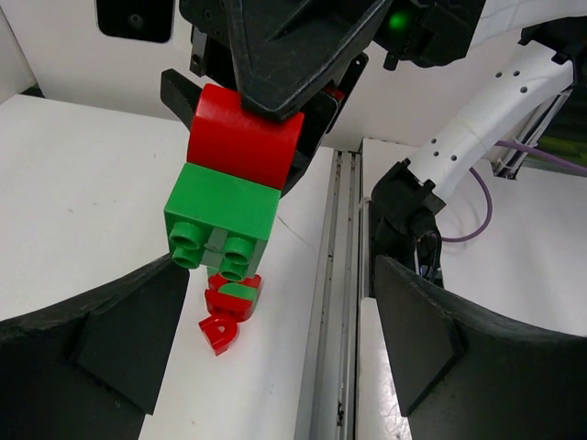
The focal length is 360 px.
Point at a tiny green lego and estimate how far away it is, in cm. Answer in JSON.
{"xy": [211, 202], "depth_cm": 10.7}
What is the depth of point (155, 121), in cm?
74.7
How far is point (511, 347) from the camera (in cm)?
5.6
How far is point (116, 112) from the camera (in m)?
0.755
